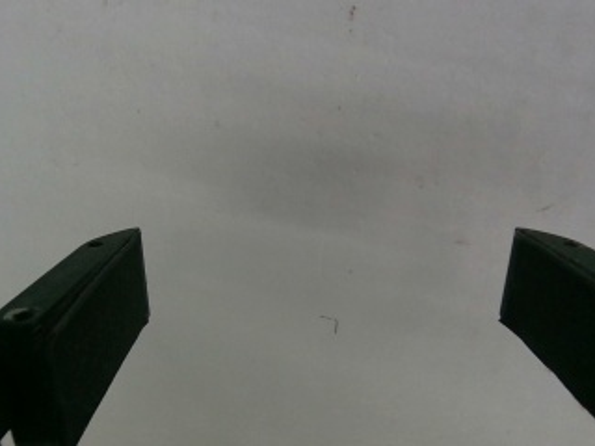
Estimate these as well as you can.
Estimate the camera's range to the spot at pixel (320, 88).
About 13.1 centimeters
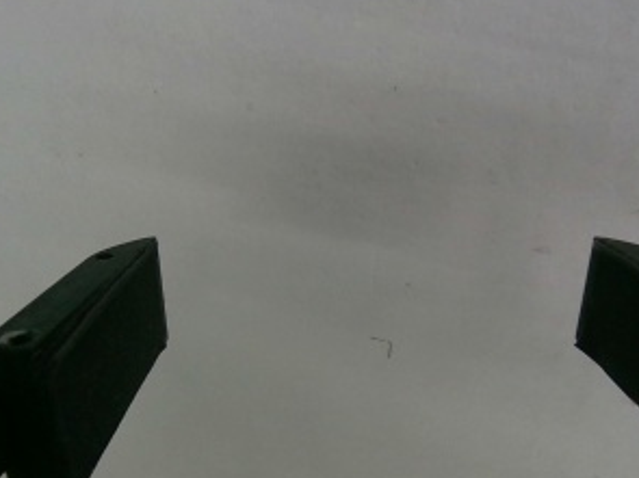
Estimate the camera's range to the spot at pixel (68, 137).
About 14.6 centimeters
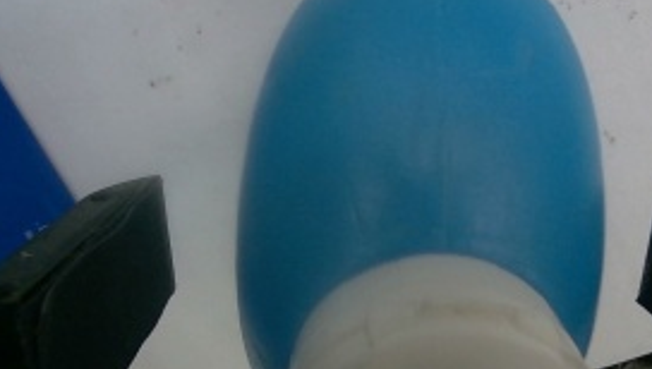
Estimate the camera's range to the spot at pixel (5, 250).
About 20.7 centimeters
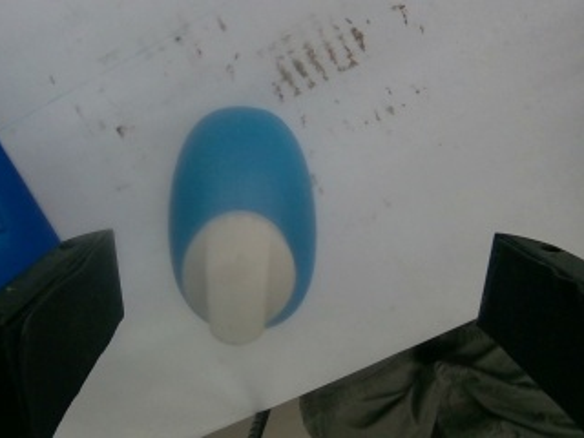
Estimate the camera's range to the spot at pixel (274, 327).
About 32.1 centimeters
